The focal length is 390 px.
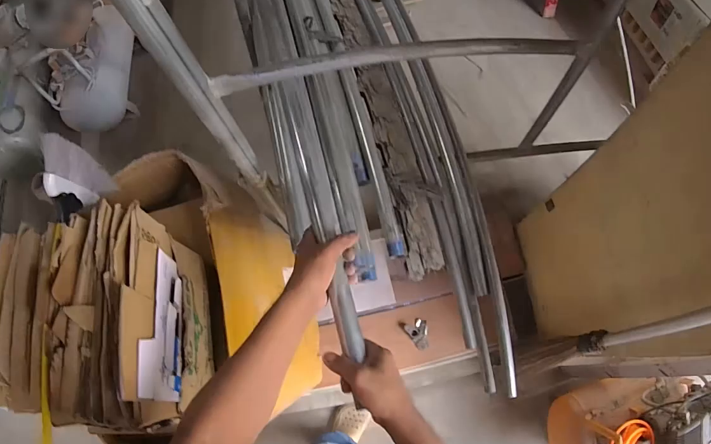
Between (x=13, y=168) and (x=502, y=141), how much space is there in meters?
2.287

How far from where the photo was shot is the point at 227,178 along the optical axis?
0.905 metres

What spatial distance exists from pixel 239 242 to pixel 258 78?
1.524ft

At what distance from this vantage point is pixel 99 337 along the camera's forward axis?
472 millimetres

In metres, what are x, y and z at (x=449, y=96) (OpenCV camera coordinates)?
(0.389, -0.517, 1.510)

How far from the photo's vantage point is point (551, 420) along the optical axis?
1.100 m

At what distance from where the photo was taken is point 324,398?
1.198m

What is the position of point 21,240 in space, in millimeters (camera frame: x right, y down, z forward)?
(-632, 15, 545)

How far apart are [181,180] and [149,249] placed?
39.1 cm

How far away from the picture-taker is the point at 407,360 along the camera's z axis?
1.157 meters

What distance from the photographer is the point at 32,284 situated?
520 mm

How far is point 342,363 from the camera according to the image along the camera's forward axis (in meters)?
0.488

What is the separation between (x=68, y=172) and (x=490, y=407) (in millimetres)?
1424

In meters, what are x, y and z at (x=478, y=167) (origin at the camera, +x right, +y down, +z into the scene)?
(0.432, -0.198, 1.319)

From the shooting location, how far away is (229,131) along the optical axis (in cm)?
58.4

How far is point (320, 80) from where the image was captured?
83.4 centimetres

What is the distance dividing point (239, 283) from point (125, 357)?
1.340 ft

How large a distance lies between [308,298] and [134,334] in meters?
0.248
